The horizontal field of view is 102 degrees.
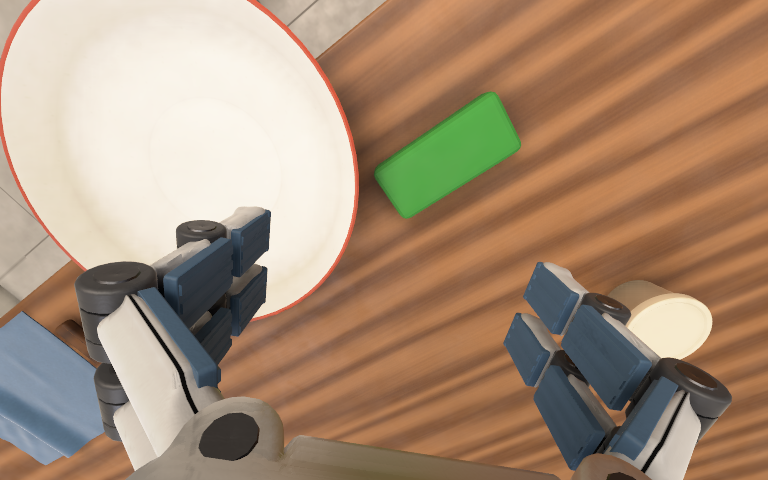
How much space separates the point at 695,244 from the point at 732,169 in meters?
0.08

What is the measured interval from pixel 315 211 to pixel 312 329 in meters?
0.16

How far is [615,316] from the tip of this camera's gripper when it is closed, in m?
0.08

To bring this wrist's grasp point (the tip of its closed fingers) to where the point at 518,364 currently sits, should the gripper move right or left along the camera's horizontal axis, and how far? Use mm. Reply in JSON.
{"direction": "right", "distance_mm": 55}

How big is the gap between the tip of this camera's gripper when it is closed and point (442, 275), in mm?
225

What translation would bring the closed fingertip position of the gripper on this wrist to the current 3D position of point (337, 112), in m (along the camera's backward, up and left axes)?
(-0.100, 0.121, 0.043)

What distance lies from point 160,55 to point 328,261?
0.23 metres

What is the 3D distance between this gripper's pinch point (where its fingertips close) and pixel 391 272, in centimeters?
21.7

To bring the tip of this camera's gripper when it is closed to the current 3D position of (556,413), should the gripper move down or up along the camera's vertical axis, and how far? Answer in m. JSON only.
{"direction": "down", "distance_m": 0.043}

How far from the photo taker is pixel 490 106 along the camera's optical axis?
268 mm

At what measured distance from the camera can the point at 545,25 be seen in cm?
27.0

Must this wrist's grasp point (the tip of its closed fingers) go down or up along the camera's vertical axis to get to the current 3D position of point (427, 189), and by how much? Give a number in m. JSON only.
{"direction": "up", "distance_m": 0.067}

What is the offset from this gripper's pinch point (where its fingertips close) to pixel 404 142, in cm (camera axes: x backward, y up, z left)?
(-16.2, 11.6, -1.4)

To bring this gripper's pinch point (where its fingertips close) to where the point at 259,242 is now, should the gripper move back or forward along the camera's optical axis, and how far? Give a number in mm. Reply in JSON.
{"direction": "back", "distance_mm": 20}

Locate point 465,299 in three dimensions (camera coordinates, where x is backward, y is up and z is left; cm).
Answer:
(-37.4, -7.1, -9.8)

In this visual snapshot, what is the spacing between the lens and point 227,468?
40 mm

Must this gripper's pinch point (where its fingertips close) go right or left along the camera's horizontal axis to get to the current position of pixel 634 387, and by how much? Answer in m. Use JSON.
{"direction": "right", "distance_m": 0.065}

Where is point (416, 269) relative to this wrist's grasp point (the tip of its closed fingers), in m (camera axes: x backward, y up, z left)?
(-0.214, -0.015, -0.032)

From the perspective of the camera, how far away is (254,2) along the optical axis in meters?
0.22

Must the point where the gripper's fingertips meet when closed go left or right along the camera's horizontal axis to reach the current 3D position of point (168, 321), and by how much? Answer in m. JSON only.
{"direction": "left", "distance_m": 0.050}
